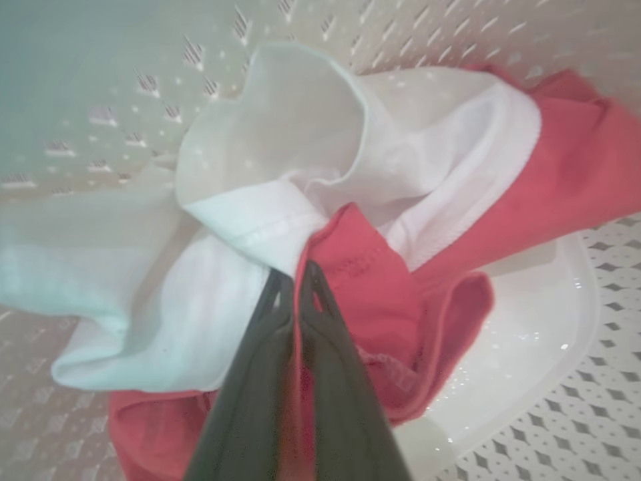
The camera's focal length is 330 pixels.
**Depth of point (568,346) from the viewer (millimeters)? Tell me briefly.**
It's roughly 188 millimeters from the lens.

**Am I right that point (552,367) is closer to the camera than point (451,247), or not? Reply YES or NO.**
NO.

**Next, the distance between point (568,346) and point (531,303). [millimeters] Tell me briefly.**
Looks like 30 millimeters.

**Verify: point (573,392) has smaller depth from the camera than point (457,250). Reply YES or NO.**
NO.

